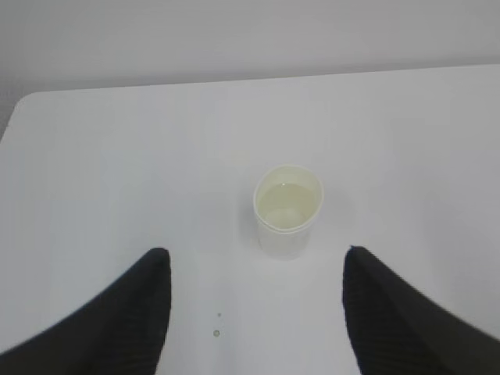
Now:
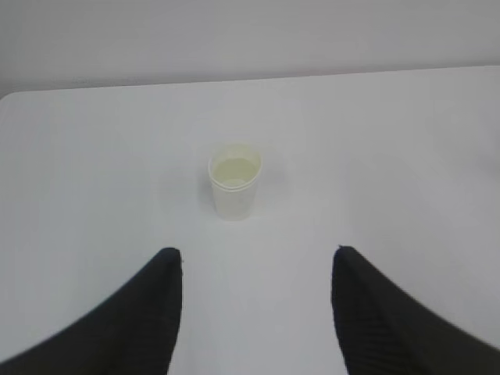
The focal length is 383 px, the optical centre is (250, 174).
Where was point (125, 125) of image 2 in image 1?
[155, 133]
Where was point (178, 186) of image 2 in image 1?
[215, 212]
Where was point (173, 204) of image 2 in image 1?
[208, 235]
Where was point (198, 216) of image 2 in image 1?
[238, 253]
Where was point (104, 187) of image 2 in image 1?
[128, 210]
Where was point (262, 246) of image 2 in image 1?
[318, 298]
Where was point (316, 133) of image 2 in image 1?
[385, 146]
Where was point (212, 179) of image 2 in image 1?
[257, 215]
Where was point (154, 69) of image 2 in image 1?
[190, 66]
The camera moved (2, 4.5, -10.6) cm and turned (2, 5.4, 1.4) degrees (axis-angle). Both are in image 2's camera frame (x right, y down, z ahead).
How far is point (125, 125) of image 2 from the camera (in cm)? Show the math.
Same point in image 1: (155, 133)
Lens distortion: small
Corrected for the turn = (155, 133) rotated by (-2, -5.4, -1.4) degrees = (115, 148)
Parallax in y = 148 - 125 = 23 px
Pixels from centre = 148 - 174 = -26 px
Depth = (focal length * move down - pixels from centre * move ahead) / parallax = (383 * 4.5 - (-26) * (-10.6)) / 23 = (1723.5 - 275.6) / 23 = 1447.9 / 23 = 63.0 cm
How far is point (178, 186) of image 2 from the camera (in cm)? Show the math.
Same point in image 1: (215, 212)
Lens distortion: small
Corrected for the turn = (215, 212) rotated by (-2, -5.4, -1.4) degrees = (179, 227)
Parallax in y = 227 - 186 = 41 px
Pixels from centre = 227 - 174 = 53 px
Depth = (focal length * move down - pixels from centre * move ahead) / parallax = (383 * 4.5 - 53 * (-10.6)) / 41 = (1723.5 - (-561.8)) / 41 = 2285.3 / 41 = 55.7 cm
